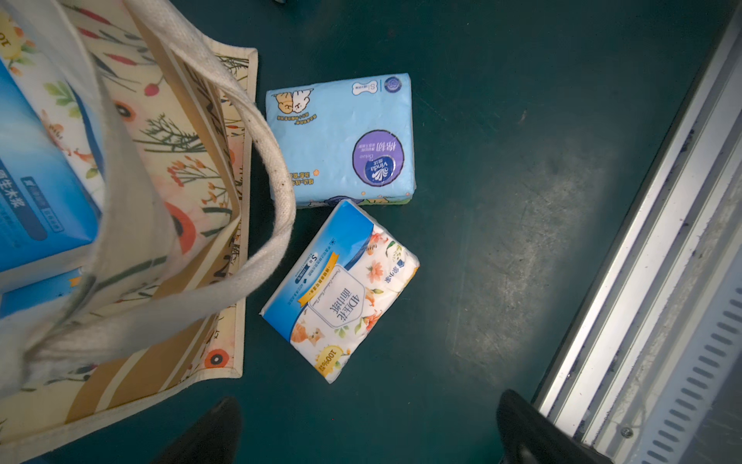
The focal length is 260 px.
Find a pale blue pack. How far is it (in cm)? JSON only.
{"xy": [341, 136], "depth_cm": 23.4}
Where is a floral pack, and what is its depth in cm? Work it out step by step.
Pixel: (341, 289)
Opposite edges: (294, 347), (384, 228)
Apparent size = √((384 − 294)² + (347 − 228)²) = 149 px
Real size ≈ 12.4 cm
Depth = focal length × real size / apparent size = 260 × 12.4 / 149 = 21.6 cm
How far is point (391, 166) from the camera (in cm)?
22.9
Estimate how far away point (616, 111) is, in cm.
25.5
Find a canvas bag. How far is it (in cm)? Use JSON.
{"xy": [193, 209], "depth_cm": 14.4}
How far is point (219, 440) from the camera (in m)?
0.075
